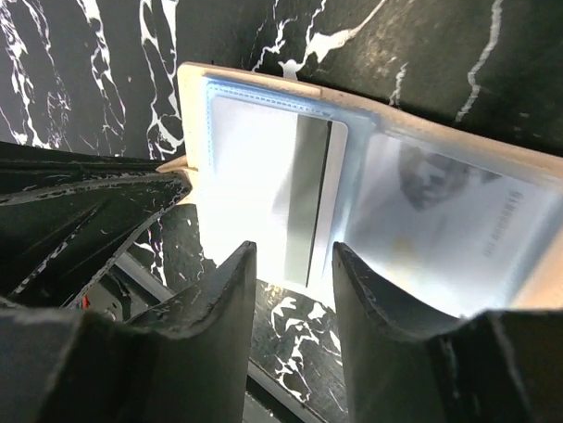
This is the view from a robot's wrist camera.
Question: To grab the holder at <481, 228>, do I steer left or right?
Answer: right

Question: How far are the pincers' tips from the white credit card at <319, 201>? Round it.
Answer: 2 centimetres

